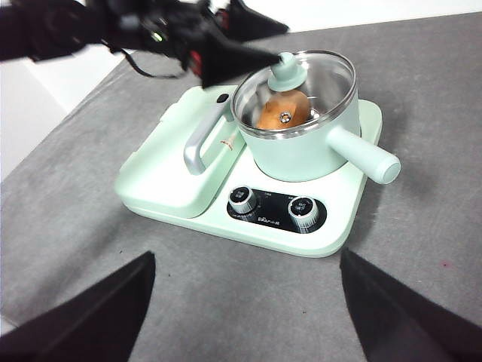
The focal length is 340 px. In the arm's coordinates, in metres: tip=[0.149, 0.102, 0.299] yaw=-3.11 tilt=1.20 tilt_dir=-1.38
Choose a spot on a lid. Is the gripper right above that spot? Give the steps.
Lid: at (319, 75)
Where the gripper would land: below the image
Error right in the image ≈ 0.048 m
Error up in the image ≈ 0.336 m
Image right, in the arm's axes = (cos(yaw), sin(yaw)) = (cos(-3.11), sin(-3.11)) = (-1.000, -0.032)
Image up, in the arm's axes = (-sin(yaw), cos(yaw)) = (0.032, -1.000)
Move = error right · image right + error up · image up = 0.048 · (-1.000, -0.032) + 0.336 · (0.032, -1.000) = (-0.037, -0.338) m
Target = tip + move = (0.149, 0.102) + (-0.037, -0.338) = (0.112, -0.236) m
Distance to move = √((-0.037)² + (-0.338)²) = 0.340 m
Lined up (within 0.02 m)? 0.340 ≥ 0.02, so no
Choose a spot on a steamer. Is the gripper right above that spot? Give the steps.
Steamer: at (297, 148)
Where the gripper would land: below the image
Error right in the image ≈ 0.002 m
Error up in the image ≈ 0.238 m
Image right, in the arm's axes = (cos(yaw), sin(yaw)) = (cos(-3.11), sin(-3.11)) = (-1.000, -0.032)
Image up, in the arm's axes = (-sin(yaw), cos(yaw)) = (0.032, -1.000)
Move = error right · image right + error up · image up = 0.002 · (-1.000, -0.032) + 0.238 · (0.032, -1.000) = (0.006, -0.238) m
Target = tip + move = (0.149, 0.102) + (0.006, -0.238) = (0.155, -0.136) m
Distance to move = √(0.006² + (-0.238)²) = 0.238 m
Lined up (within 0.02 m)? 0.238 ≥ 0.02, so no
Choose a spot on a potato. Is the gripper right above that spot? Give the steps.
Potato: at (285, 111)
Where the gripper would land: below the image
Error right in the image ≈ -0.003 m
Error up in the image ≈ 0.285 m
Image right, in the arm's axes = (cos(yaw), sin(yaw)) = (cos(-3.11), sin(-3.11)) = (-1.000, -0.032)
Image up, in the arm's axes = (-sin(yaw), cos(yaw)) = (0.032, -1.000)
Move = error right · image right + error up · image up = -0.003 · (-1.000, -0.032) + 0.285 · (0.032, -1.000) = (0.012, -0.285) m
Target = tip + move = (0.149, 0.102) + (0.012, -0.285) = (0.161, -0.183) m
Distance to move = √(0.012² + (-0.285)²) = 0.285 m
Lined up (within 0.02 m)? 0.285 ≥ 0.02, so no
